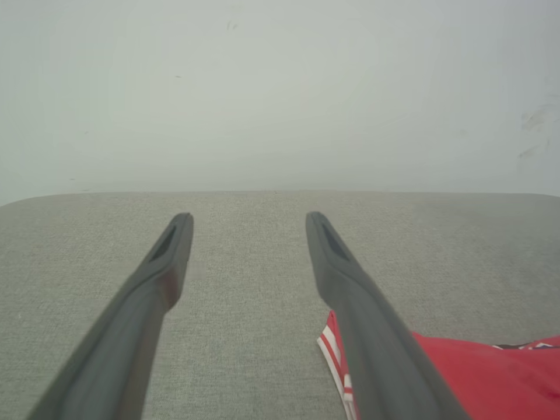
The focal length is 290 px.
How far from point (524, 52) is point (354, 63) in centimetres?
38.2

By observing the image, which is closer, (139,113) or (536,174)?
(139,113)

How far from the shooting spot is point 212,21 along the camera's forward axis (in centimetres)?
51.0

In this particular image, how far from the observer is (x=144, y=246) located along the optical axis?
33.3 centimetres

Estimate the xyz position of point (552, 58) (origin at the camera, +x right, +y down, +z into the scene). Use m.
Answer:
(0.607, -0.337, 0.629)

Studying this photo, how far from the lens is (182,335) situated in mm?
240

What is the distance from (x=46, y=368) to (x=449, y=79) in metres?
0.80

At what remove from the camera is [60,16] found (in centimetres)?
47.0

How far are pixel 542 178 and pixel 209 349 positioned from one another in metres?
0.98

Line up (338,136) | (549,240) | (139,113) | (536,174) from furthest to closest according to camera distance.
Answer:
(536,174)
(338,136)
(139,113)
(549,240)

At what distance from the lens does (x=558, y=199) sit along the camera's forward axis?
553mm

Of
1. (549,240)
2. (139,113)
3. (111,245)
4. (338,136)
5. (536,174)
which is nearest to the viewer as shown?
(111,245)

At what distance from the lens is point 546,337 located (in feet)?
0.88

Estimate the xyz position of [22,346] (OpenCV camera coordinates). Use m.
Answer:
(-0.213, 0.114, 0.217)

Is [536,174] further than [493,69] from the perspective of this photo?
Yes

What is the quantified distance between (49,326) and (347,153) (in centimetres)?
62.3

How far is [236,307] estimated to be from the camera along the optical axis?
0.888 ft

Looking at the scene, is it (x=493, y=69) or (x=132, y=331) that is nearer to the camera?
(x=132, y=331)

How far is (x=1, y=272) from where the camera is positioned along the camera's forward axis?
0.933ft

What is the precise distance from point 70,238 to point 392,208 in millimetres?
457

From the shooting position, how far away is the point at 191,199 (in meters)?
0.46

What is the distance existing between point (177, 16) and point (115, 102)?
215 mm

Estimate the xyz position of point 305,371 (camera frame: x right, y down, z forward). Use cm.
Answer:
(2.0, 12.6, 22.7)
